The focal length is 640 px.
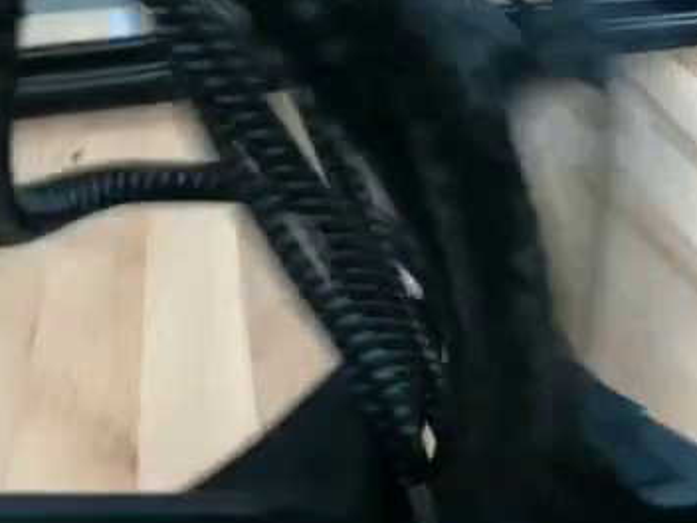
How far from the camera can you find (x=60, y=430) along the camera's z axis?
0.838 feet

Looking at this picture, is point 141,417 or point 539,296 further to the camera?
point 141,417

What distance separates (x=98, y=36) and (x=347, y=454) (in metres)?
0.500

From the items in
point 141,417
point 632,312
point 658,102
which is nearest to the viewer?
point 141,417

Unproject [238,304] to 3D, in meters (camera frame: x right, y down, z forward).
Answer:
(-0.050, 0.020, 0.301)

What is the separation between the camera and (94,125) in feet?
1.385

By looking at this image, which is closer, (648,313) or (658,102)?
(648,313)

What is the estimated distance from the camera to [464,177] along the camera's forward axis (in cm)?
6.2

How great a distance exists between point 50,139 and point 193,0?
39.4 centimetres

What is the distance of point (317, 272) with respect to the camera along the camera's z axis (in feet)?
0.238

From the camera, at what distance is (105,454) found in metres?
0.247

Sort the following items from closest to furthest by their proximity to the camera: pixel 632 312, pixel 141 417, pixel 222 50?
pixel 222 50 < pixel 141 417 < pixel 632 312

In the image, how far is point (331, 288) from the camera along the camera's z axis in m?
0.073

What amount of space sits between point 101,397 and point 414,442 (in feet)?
0.719

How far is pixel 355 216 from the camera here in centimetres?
7.0

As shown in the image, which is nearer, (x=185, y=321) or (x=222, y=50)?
(x=222, y=50)

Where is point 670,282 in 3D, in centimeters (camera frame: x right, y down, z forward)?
(15.8, 1.0, 30.3)

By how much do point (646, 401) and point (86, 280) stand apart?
26.0 cm

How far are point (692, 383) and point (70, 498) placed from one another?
277mm

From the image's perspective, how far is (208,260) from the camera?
324mm

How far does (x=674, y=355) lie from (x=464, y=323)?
24.2 cm

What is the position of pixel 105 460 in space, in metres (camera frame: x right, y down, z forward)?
(-0.090, 0.074, 0.245)

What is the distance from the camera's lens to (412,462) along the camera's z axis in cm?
7.9
